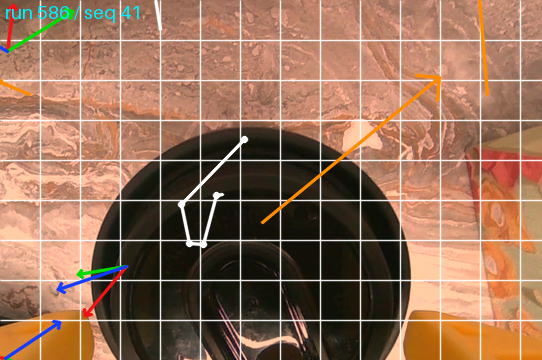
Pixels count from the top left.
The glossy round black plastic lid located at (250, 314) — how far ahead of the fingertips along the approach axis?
0.010 m
